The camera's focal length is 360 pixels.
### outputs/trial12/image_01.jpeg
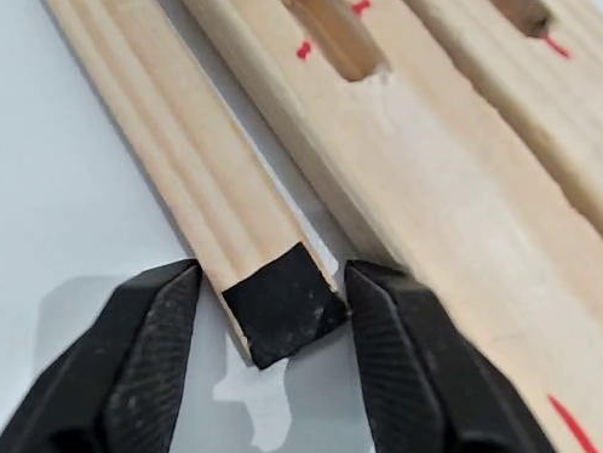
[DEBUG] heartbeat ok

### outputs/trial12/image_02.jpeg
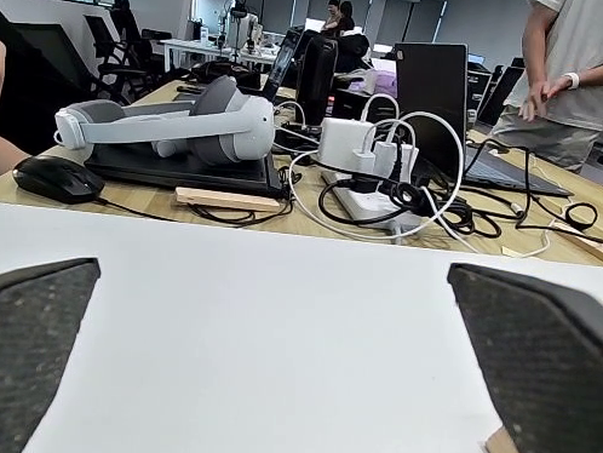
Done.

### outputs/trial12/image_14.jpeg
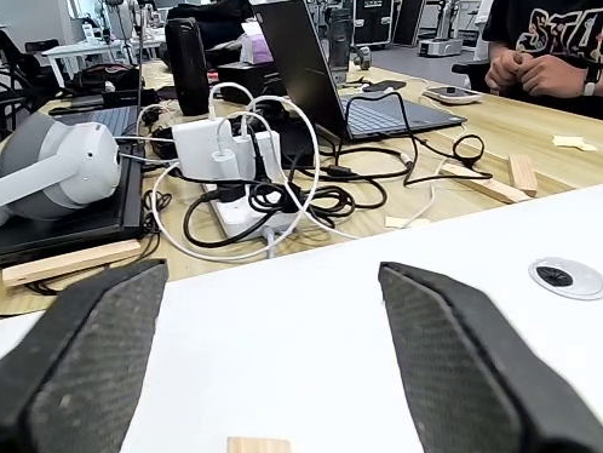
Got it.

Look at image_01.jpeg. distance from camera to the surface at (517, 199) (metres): 0.098
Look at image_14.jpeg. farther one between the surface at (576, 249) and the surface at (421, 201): surface at (421, 201)
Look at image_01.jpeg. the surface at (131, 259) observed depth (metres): 0.102
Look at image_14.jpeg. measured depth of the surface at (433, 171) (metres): 0.494
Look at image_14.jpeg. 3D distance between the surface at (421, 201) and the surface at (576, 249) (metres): 0.147
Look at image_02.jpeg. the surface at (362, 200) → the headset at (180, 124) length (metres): 0.261
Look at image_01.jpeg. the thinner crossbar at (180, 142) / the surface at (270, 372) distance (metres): 0.069
